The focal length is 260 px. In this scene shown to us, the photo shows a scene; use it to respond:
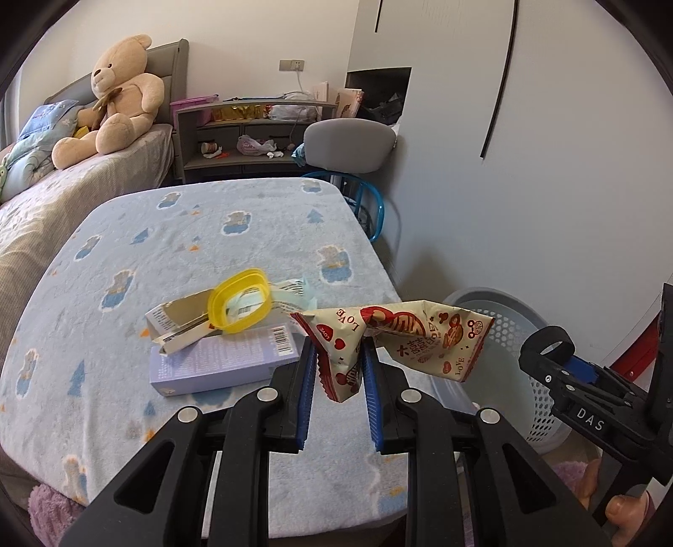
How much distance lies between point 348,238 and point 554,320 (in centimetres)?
42.8

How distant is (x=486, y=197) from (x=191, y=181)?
1.315 metres

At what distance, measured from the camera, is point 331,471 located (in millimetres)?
182

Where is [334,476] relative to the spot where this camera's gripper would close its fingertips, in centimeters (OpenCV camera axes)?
(-0.3, 12.7, 4.9)

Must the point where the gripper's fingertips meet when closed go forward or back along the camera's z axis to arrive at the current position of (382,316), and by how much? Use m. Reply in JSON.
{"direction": "back", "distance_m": 0.019}

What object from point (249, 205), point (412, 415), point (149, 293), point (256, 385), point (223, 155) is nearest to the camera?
point (412, 415)

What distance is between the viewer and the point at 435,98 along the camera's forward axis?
61.8 cm

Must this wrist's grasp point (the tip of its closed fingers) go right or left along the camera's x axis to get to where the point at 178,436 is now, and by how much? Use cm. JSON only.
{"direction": "left", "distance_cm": 4.4}

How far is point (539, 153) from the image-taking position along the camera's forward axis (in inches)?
13.48

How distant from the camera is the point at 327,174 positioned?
99.8 centimetres

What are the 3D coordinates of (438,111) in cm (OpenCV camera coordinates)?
(31.3, -54.3, 62.2)

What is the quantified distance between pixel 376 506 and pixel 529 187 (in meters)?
0.578

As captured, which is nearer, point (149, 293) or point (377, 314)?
point (377, 314)

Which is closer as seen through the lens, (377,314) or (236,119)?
(377,314)

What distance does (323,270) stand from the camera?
37.3 cm

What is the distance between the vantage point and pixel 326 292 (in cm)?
34.1

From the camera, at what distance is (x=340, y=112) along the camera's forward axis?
1.453 meters

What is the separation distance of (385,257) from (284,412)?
1085 mm

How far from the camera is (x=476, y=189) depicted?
0.550 meters

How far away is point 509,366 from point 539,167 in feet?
1.281

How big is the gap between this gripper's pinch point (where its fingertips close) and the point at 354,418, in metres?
0.129

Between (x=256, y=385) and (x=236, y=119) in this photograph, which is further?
(x=236, y=119)

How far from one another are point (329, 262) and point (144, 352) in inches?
11.26

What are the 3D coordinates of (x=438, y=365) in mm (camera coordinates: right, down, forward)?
(58, 45, 139)

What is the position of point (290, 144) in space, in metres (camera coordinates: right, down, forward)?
(-0.279, -0.831, 1.327)

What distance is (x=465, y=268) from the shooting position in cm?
62.6

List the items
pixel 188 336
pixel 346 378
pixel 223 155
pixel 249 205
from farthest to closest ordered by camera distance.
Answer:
pixel 223 155
pixel 249 205
pixel 188 336
pixel 346 378
